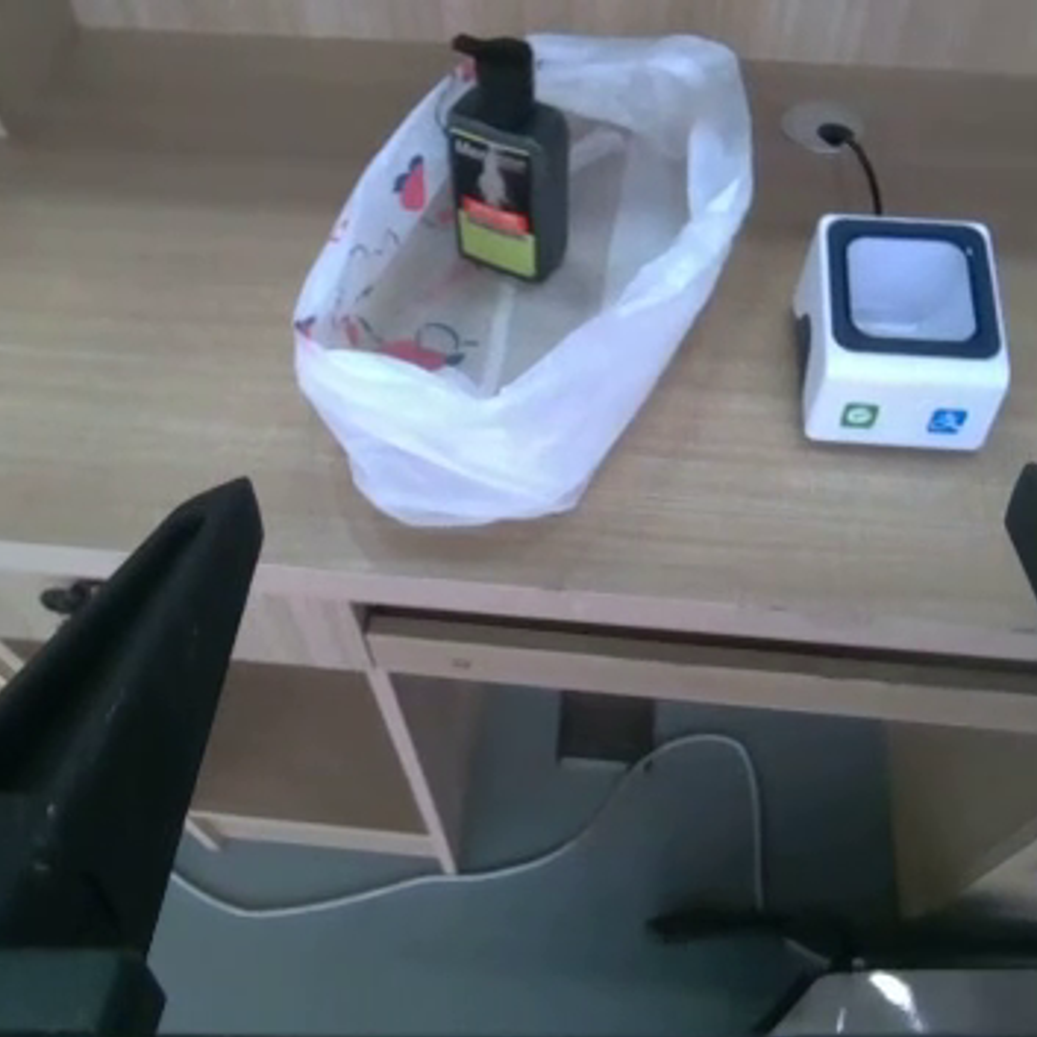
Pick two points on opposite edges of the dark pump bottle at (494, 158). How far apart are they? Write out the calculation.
Actual span ~ 6.6 cm
Opposite edges: (450, 158), (568, 158)
Span in the image = 568 - 450 = 118 px
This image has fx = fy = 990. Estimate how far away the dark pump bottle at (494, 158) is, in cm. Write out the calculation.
Depth = focal length * actual span / span in the image = 990 * 6.6 / 118 = 55.4 cm
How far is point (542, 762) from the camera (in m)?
1.186
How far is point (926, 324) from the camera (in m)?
0.502
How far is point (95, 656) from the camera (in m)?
0.099
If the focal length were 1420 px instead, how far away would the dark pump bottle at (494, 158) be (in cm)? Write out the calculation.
Depth = focal length * actual span / span in the image = 1420 * 6.6 / 118 = 79.4 cm
